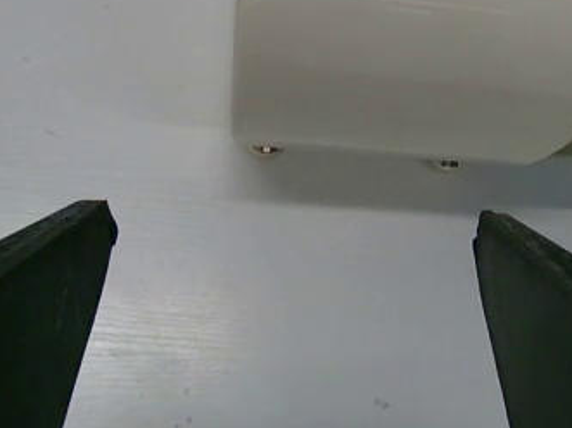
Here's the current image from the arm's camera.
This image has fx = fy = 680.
How far from the camera would you say the point at [412, 411] is in inches?

16.8

what is distance of the point at [35, 311] to the camera
Use inches.

4.4

The point at [227, 197] — depth in inches?

17.5

depth of the point at [553, 223]
Use inches.

18.4

The point at [393, 289] is less than 40 inches from camera, true? Answer yes or no.

yes

Tell me the distance from the camera to the point at [118, 123]. Use inches.

17.6

